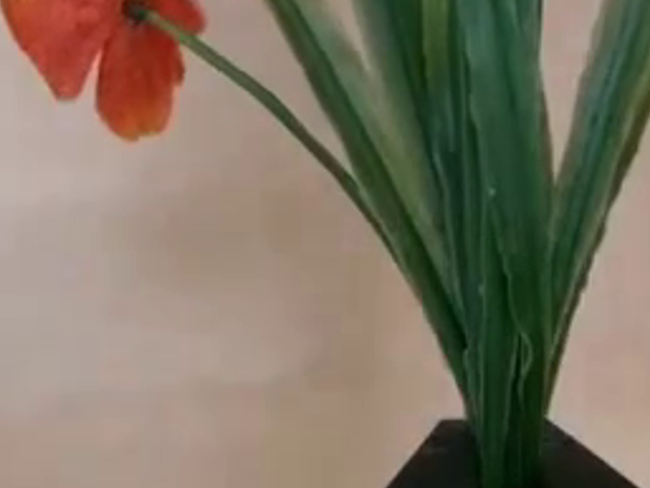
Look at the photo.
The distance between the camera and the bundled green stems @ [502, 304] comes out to nine centimetres.
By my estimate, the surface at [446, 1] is nine centimetres from the camera.
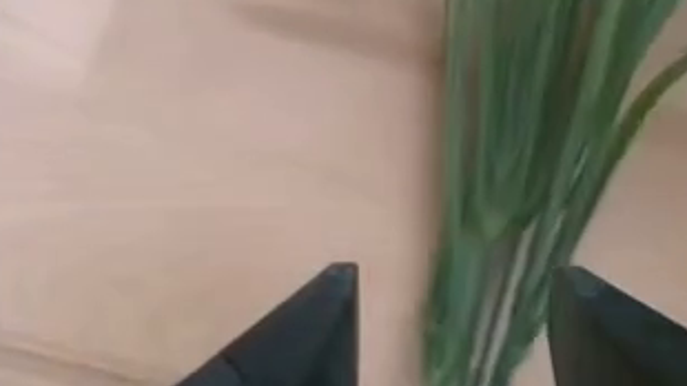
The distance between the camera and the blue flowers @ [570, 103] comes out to sixteen centimetres.
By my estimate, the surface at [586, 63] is sixteen centimetres from the camera.
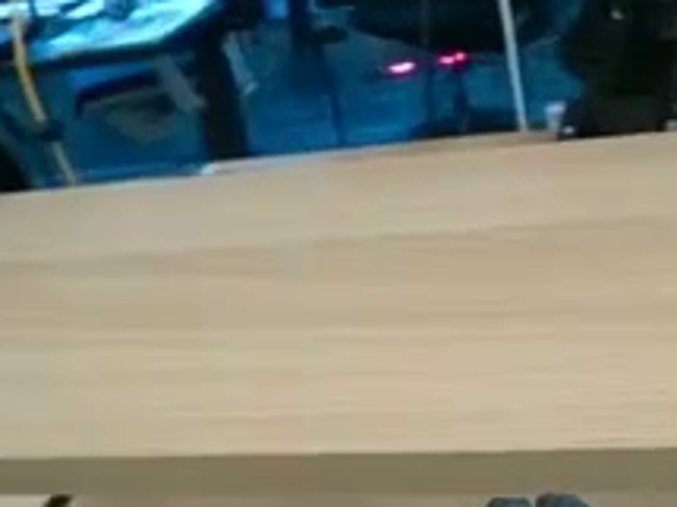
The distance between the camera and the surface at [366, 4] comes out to one hundred twelve centimetres.
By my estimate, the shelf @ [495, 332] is twenty-six centimetres from the camera.
